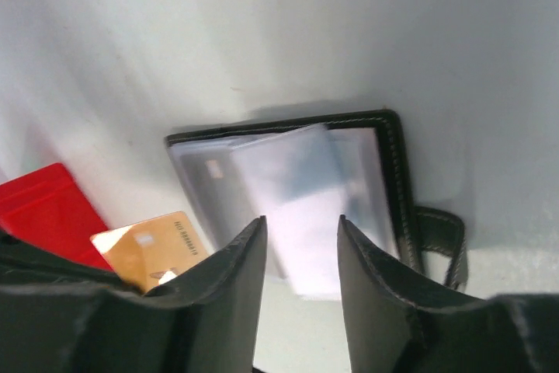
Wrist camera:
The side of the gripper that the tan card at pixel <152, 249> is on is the left.
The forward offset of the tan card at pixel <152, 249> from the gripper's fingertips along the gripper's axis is 9 millimeters.
